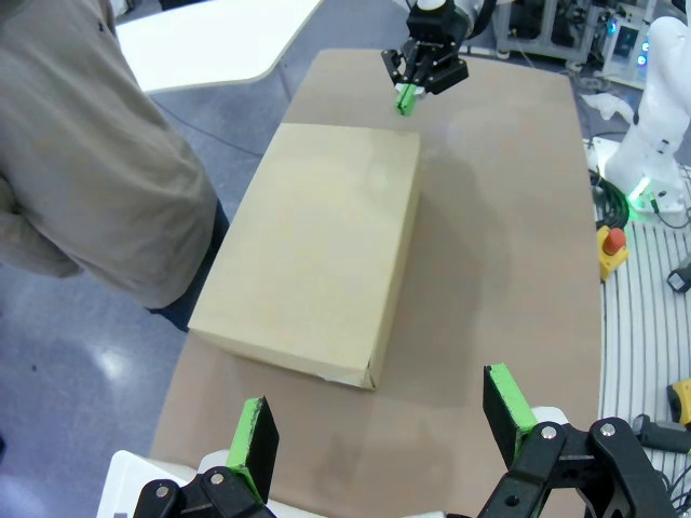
How far away does the box at 313,259 sit from the point where this was shot? Measure in m. Roughly is fine. -> The box at 313,259 sits about 0.45 m away.
distance camera the spot at 330,29
Measure in m. Roughly is fine. -> It's 2.43 m away.
Is the spot at 218,401 at a shallower depth than the spot at 557,65? Yes or no? -> Yes
What distance is there between the box at 313,259 and the spot at 214,385? Measure in m. Roughly is fine. -> roughly 0.24 m
Would the spot at 404,335 be more than 1 m from the camera in this shot? Yes or no? -> No
How far is the spot at 404,335 away from the spot at 531,274? Measure in m. Roughly is fine. -> Best guess: 0.21 m.
Say the depth of the spot at 531,274. Measure in m. Roughly is fine. -> Depth: 0.53 m.
